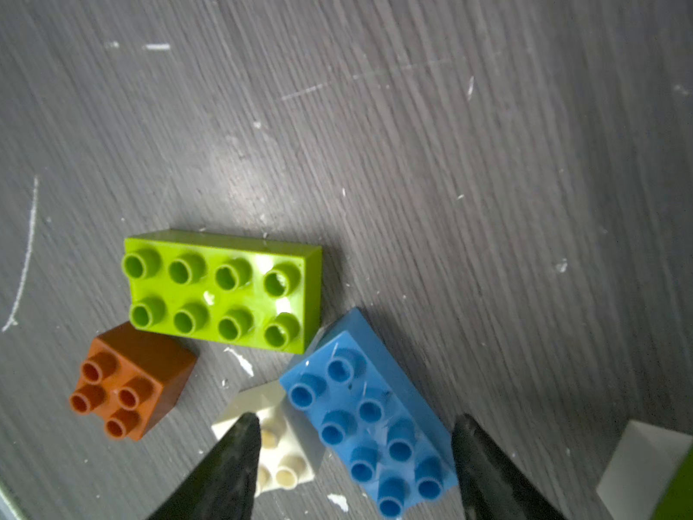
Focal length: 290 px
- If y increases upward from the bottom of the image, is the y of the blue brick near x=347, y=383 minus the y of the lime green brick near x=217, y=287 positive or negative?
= negative
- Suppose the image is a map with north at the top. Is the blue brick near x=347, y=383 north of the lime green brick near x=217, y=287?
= no
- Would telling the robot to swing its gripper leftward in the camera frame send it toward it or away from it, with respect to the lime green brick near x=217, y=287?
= toward it
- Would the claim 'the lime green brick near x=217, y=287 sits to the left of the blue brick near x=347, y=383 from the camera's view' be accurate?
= yes
